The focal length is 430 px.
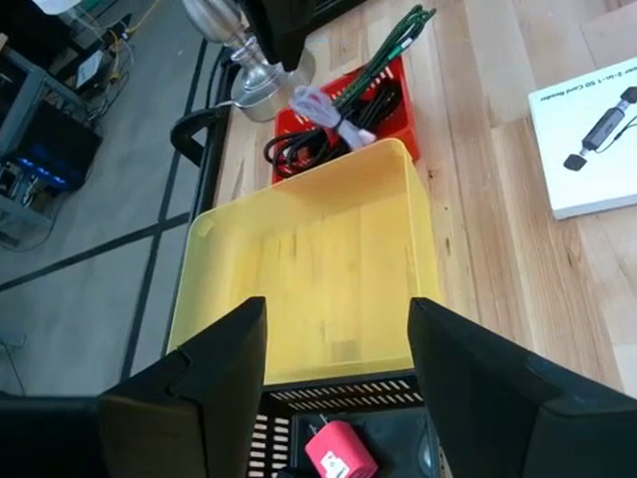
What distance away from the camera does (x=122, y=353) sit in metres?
1.992

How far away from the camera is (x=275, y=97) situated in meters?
0.576

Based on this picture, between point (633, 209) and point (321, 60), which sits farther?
point (321, 60)

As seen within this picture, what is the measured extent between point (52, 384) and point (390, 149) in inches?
99.27

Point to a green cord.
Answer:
(397, 39)

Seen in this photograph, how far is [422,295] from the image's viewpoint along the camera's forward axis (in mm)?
294

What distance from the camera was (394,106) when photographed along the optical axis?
1.471 ft

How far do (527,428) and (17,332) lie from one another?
11.168 ft

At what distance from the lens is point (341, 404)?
0.334 metres

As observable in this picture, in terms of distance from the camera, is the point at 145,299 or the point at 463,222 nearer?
the point at 463,222

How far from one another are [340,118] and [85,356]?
2.239 m

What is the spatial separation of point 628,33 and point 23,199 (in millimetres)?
3782

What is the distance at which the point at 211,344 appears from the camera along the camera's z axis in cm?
7.6

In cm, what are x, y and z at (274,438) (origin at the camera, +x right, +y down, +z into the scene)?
(-3.7, 16.3, 34.8)

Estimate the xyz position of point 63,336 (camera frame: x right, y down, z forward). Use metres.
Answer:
(-1.464, 0.559, 2.383)

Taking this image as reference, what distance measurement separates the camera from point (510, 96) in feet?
1.305

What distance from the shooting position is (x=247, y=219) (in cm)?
46.9

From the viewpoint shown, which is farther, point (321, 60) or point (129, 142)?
point (129, 142)
